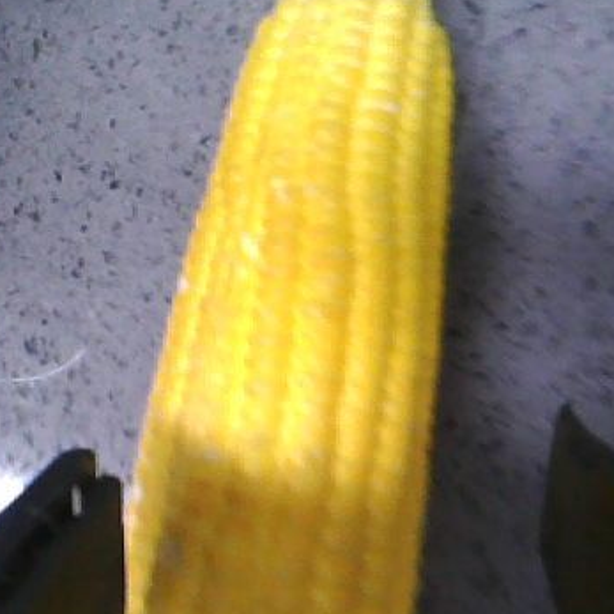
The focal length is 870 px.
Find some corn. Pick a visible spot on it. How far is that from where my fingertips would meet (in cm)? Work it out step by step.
Where the fingertips would meet: at (333, 506), depth ≈ 11.7 cm
Corn: at (308, 377), depth ≈ 13.5 cm
Ahead = object depth - fingertip depth = 13.5 - 11.7 = 1.8 cm
Right of the fingertips ≈ -0.3 cm
Down from the fingertips ≈ -1.5 cm
Straight-line distance = sqrt(ahead^2 + right^2 + down^2) = sqrt(1.8^2 + (-0.3)^2 + (-1.5)^2) = 2.4 cm
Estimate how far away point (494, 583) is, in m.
0.170
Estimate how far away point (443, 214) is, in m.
0.155
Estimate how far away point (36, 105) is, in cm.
19.6
